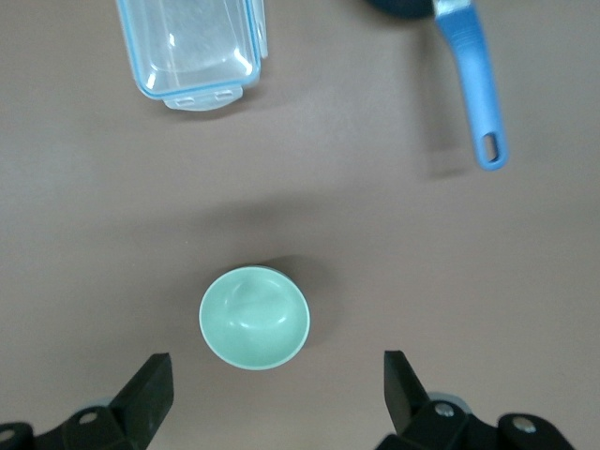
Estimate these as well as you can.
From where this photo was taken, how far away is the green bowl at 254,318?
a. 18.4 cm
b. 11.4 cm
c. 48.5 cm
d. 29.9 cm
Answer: c. 48.5 cm
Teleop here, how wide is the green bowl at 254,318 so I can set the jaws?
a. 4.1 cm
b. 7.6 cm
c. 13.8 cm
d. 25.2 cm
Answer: c. 13.8 cm
